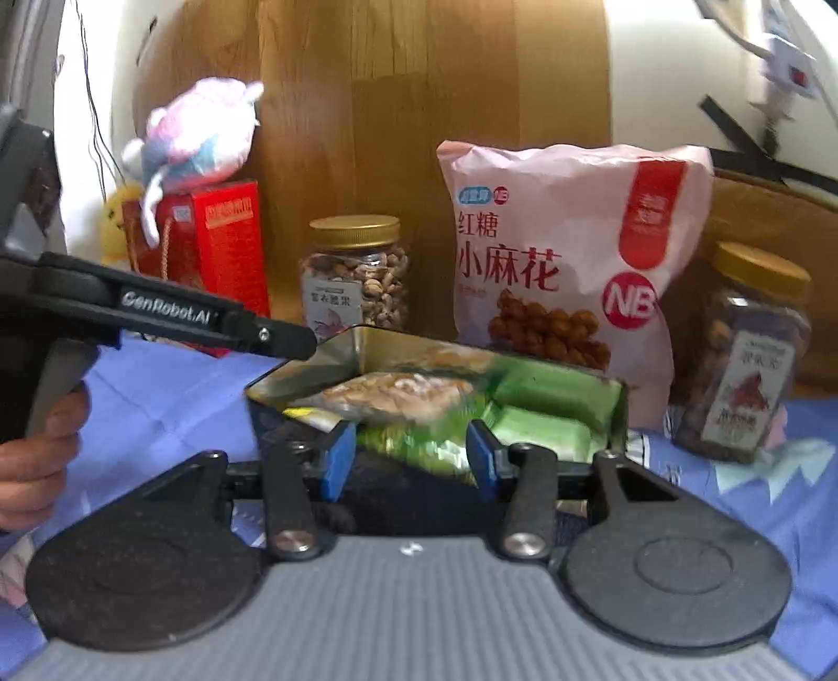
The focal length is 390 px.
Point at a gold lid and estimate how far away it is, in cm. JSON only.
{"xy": [339, 232], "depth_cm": 33.5}
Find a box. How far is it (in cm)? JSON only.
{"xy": [210, 228], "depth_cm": 37.8}
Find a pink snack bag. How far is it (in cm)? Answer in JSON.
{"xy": [571, 240], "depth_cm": 27.1}
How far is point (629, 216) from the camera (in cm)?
25.3
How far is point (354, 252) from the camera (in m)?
0.344
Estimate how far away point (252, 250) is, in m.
0.445
